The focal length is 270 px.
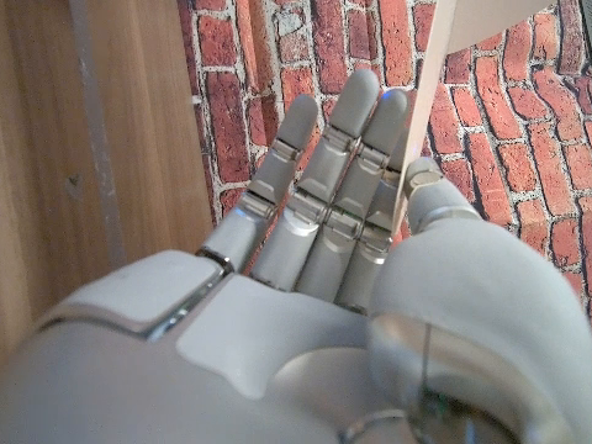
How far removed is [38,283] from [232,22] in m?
0.52

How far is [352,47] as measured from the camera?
52.7 cm

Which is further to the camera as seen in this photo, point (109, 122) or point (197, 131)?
point (197, 131)

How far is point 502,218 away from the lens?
1.569 feet

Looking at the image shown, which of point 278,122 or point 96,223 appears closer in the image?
point 96,223

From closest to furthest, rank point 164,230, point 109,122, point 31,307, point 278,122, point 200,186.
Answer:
1. point 31,307
2. point 109,122
3. point 164,230
4. point 200,186
5. point 278,122

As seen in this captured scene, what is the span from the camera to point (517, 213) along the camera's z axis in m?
0.48

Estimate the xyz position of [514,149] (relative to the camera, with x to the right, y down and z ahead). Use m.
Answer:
(0.439, -0.134, 0.502)

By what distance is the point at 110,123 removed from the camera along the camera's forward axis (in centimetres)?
25.1

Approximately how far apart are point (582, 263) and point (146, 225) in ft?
2.44

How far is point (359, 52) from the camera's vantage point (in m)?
0.53

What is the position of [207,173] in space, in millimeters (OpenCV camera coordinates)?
(-149, -78, 504)

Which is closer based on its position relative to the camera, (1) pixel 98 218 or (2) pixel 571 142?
(1) pixel 98 218

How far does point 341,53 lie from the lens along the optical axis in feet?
1.72

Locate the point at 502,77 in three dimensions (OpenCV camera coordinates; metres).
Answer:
(0.444, -0.287, 0.546)

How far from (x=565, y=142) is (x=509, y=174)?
5.85 inches

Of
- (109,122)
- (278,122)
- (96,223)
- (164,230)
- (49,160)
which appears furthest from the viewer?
(278,122)

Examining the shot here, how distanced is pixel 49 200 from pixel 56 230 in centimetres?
1.6

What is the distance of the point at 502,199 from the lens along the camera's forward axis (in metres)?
0.48

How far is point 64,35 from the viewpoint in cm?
21.7

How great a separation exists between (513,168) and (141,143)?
0.61m

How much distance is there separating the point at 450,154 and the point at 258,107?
375 mm

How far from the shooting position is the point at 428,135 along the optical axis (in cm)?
51.1
